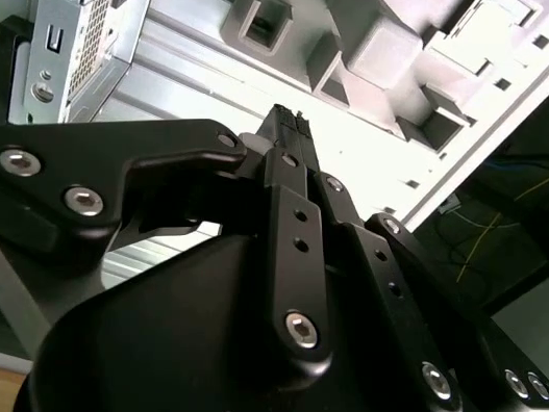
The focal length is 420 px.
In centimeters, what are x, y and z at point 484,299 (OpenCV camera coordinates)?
(91.7, 40.8, 183.6)

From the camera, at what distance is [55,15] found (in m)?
0.159

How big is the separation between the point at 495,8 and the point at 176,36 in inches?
9.51

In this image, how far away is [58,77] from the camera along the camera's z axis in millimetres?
174

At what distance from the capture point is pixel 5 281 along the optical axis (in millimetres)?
70

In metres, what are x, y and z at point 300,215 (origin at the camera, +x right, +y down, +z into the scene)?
(0.006, 0.002, 0.103)

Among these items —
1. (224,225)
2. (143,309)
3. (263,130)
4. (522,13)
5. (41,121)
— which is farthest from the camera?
(522,13)

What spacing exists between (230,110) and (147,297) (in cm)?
32.3

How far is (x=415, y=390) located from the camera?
2.84 inches

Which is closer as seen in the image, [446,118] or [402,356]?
[402,356]

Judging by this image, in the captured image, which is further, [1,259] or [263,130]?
[263,130]

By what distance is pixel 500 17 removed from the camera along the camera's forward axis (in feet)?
1.020

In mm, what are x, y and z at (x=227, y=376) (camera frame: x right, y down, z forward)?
(-7, 27, 64)

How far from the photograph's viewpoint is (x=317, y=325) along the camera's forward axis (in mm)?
73

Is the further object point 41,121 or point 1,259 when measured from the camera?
point 41,121

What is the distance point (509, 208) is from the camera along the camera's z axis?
4.873 ft

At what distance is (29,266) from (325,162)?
1.179ft

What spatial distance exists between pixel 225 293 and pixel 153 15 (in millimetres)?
307

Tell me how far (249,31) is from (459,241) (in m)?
1.521

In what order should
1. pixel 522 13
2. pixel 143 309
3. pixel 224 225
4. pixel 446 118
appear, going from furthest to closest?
pixel 446 118, pixel 522 13, pixel 224 225, pixel 143 309

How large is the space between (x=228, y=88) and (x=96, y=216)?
0.308 m

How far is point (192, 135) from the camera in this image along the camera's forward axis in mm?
111

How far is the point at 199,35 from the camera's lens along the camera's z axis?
1.087ft
